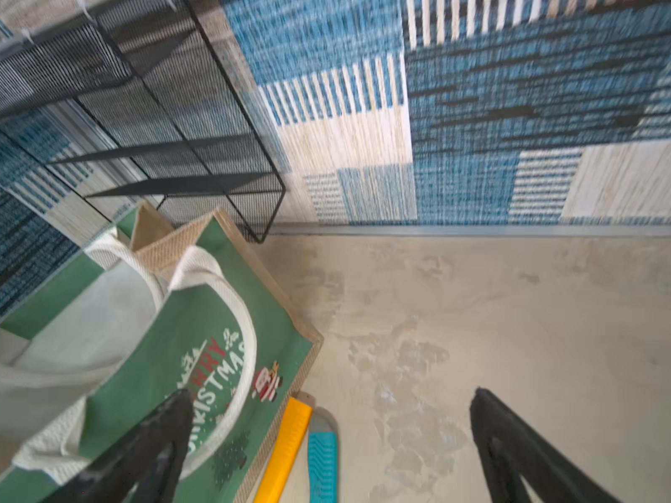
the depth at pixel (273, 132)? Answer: 18.6in
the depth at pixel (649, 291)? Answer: 13.4in
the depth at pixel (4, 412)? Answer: 10.3in
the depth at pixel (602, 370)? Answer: 12.0in
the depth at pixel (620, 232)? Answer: 16.0in
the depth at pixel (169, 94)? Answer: 18.4in
